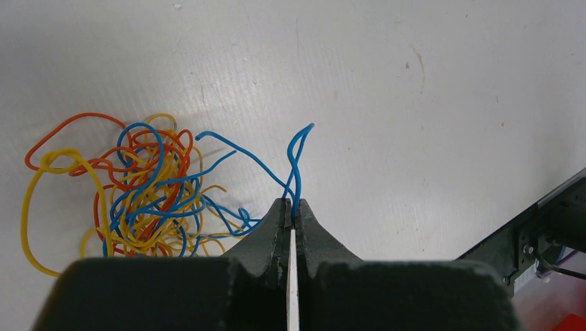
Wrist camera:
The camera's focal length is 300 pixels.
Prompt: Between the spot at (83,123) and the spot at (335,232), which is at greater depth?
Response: the spot at (335,232)

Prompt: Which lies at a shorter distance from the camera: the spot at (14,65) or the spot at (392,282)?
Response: the spot at (392,282)

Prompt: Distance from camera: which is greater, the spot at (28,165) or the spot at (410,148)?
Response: the spot at (410,148)

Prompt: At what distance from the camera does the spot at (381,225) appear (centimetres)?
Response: 28.1 centimetres

